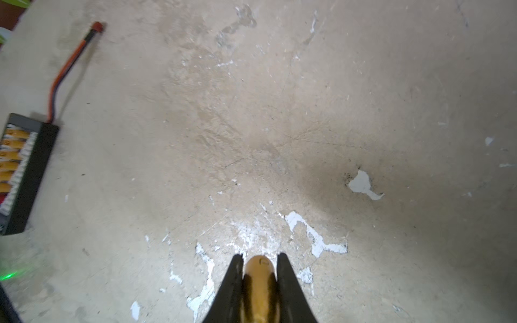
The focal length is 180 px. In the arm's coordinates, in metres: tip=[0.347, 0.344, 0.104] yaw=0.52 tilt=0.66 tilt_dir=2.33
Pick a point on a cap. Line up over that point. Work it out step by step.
Cap: at (259, 279)
Spot straight below the gripper: (258, 264)
Error right in the picture ≈ 0.004 m
Error up in the picture ≈ 0.001 m
Picture right, in the arm's axes = (cos(yaw), sin(yaw)) = (cos(0.52), sin(0.52)) = (0.868, 0.497)
Picture up, in the arm's axes = (-sin(yaw), cos(yaw)) = (-0.497, 0.868)
Move = error right × picture right + error up × picture up = 0.004 × (0.868, 0.497) + 0.001 × (-0.497, 0.868) = (0.003, 0.003) m
New position = tip + move = (0.347, 0.344) + (0.003, 0.003) = (0.350, 0.347) m
Length of the move = √(0.003² + 0.003²) = 0.004 m
Lined up before moving (within 0.02 m)? 0.004 < 0.02, so yes
